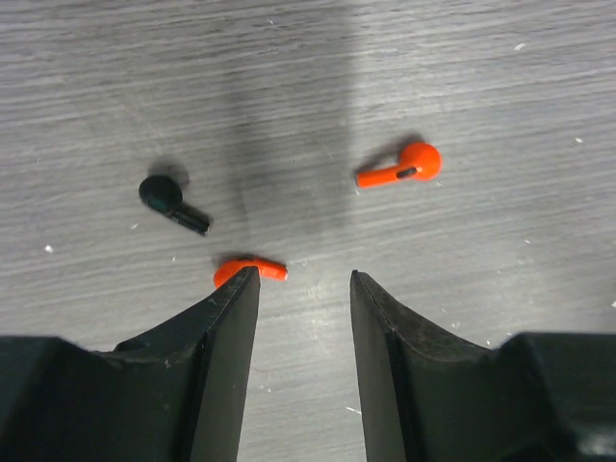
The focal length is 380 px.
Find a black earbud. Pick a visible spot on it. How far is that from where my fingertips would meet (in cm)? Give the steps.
Where the fingertips would meet: at (302, 275), depth ≈ 14.9 cm
Black earbud: at (159, 192), depth ≈ 13.4 cm
Forward = object depth - fingertip depth = 13.4 - 14.9 = -1.5 cm
Right of the fingertips ≈ -5.1 cm
Down from the fingertips ≈ -3.1 cm
Distance = √(forward² + right² + down²) = √((-1.5)² + (-5.1)² + (-3.1)²) = 6.2 cm
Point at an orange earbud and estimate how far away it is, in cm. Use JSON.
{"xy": [420, 163], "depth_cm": 14.0}
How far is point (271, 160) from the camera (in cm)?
14.4
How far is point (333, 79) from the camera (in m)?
0.13
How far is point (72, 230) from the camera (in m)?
0.15
